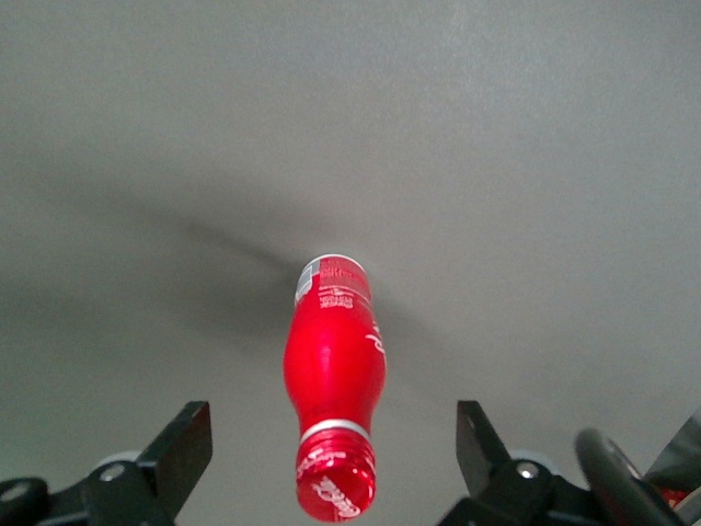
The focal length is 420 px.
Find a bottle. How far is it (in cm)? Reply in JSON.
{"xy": [334, 351], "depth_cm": 17.9}
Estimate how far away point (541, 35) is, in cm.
25.8
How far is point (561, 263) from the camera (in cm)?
30.9
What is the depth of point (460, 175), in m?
0.282
